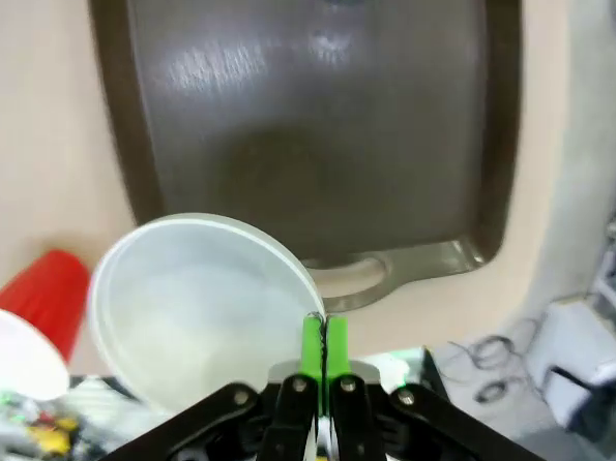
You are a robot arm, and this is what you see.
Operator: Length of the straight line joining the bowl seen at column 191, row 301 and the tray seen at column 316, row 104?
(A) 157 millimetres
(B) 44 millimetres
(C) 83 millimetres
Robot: A
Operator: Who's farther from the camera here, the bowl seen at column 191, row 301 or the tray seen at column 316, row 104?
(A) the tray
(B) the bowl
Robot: A
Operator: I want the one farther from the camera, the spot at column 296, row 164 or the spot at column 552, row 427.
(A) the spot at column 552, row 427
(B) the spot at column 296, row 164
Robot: A
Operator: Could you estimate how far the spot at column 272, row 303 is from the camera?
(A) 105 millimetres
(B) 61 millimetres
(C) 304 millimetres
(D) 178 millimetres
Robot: D
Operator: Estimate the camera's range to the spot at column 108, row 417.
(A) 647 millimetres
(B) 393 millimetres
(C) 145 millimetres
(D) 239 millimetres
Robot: A
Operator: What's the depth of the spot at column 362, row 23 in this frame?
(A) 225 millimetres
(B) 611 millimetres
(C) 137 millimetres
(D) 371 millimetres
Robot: A
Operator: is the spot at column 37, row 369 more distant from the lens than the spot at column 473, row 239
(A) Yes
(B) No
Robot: B
